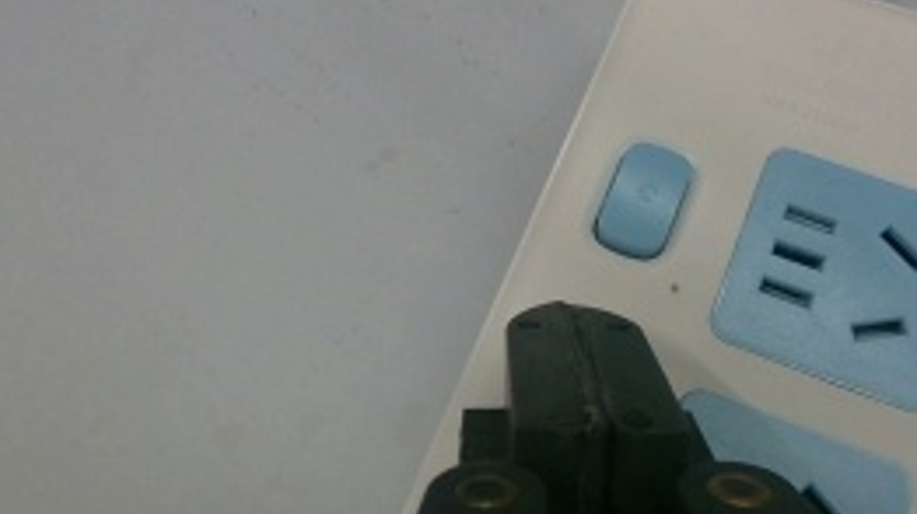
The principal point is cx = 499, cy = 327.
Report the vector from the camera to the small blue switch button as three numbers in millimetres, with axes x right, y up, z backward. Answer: (24, 23, -118)
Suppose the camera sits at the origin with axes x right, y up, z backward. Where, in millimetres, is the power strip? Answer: (42, 17, -116)
